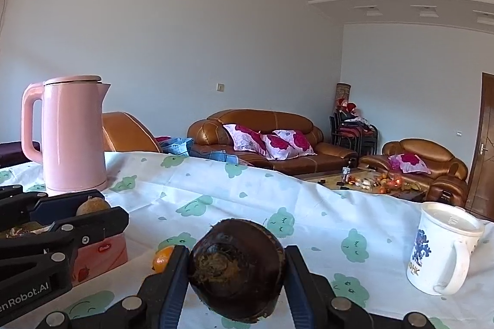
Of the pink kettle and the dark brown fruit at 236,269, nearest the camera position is the dark brown fruit.
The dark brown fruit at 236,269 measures 3.9 cm across.
